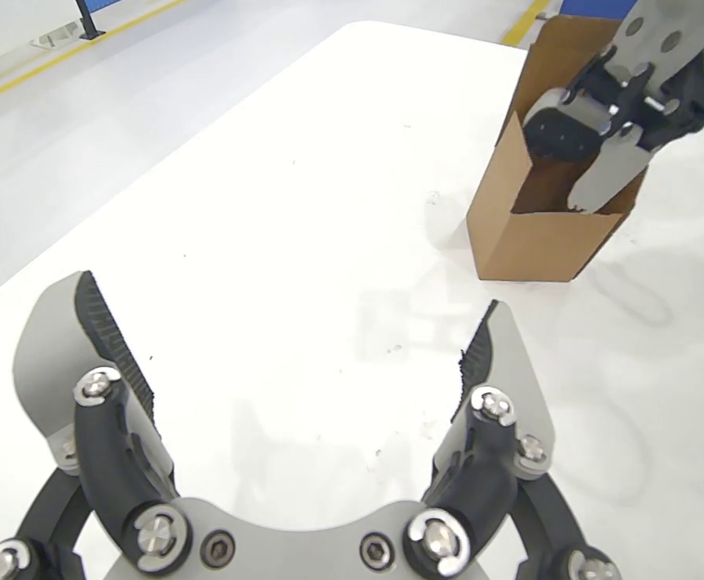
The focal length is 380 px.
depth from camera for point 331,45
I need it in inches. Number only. 24.6
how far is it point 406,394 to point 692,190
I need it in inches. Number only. 16.5
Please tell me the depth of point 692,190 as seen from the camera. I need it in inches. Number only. 17.6
